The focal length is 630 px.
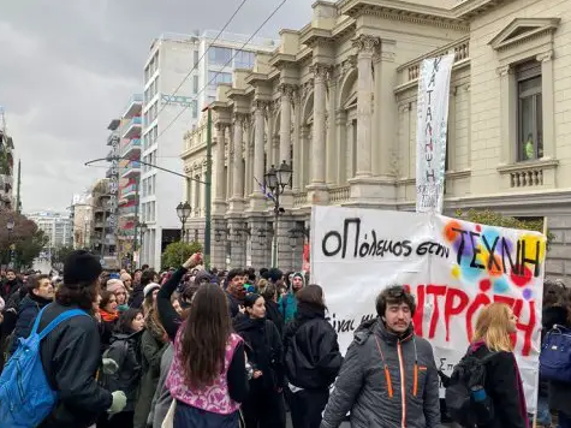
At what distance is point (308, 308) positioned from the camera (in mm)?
5656

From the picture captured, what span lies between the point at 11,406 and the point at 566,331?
4.73 meters

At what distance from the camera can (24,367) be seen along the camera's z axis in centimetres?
368

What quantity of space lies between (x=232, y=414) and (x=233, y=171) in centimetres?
3735

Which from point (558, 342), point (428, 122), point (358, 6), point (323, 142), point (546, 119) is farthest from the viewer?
point (323, 142)

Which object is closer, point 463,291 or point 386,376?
point 386,376

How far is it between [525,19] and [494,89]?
7.21 feet

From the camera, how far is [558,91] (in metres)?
15.6

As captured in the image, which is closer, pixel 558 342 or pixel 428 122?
pixel 558 342

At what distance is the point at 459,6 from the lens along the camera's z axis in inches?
720

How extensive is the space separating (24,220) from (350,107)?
40581 mm

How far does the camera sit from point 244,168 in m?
40.6

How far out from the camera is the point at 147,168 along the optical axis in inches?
3033

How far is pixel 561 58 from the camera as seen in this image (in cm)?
1546

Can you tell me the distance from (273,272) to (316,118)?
62.5 ft

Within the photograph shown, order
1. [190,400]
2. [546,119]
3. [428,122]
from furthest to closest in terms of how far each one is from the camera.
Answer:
[428,122], [546,119], [190,400]

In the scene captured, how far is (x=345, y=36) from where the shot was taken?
28.1 m

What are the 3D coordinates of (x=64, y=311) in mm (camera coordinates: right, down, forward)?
(-1344, 594, 3868)

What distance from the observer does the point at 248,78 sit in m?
37.4

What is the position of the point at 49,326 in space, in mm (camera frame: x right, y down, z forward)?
(-1400, 667, 3786)

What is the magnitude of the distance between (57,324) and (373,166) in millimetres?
21736

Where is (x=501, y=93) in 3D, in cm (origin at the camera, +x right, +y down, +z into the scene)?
(597, -333, 1741)

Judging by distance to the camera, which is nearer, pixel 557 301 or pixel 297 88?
pixel 557 301
